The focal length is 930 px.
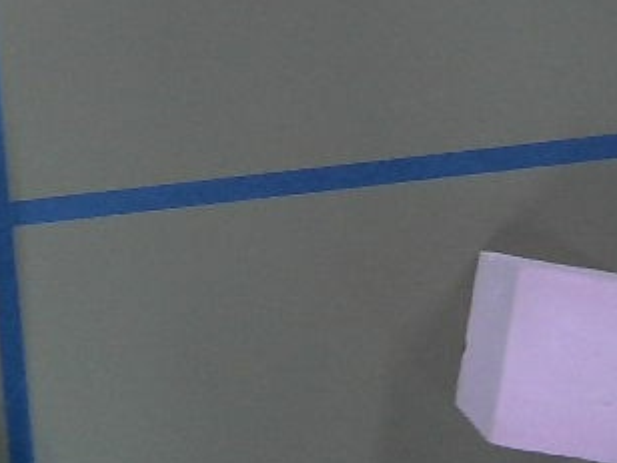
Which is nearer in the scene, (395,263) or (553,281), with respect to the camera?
(553,281)

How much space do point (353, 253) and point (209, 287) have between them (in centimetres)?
5.9

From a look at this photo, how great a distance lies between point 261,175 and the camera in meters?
0.370

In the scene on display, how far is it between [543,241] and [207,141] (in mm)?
142

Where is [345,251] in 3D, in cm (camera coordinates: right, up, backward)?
(1.5, -0.8, -37.6)

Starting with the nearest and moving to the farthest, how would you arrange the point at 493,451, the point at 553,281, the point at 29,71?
the point at 553,281, the point at 29,71, the point at 493,451

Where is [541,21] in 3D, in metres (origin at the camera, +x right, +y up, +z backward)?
(0.094, 0.085, -0.373)

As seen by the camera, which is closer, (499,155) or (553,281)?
(553,281)

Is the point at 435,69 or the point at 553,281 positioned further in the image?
the point at 435,69

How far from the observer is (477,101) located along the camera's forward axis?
37.5 cm

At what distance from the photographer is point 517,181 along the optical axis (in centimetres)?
37.9

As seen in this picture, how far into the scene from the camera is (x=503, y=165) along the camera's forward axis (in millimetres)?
378

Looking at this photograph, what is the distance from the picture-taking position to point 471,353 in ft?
1.177

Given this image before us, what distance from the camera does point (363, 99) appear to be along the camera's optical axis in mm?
371

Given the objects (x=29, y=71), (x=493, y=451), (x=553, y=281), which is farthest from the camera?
(x=493, y=451)

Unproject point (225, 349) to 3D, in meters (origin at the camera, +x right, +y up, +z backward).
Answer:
(-0.033, -0.047, -0.376)

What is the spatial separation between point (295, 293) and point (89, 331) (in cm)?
8.3

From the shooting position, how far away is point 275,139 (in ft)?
1.215

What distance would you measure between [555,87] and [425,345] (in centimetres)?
11.7

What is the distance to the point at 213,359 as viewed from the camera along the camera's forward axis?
37.6 centimetres

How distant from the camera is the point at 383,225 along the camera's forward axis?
1.234 feet

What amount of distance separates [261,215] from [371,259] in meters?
0.048

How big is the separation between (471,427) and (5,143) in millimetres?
219
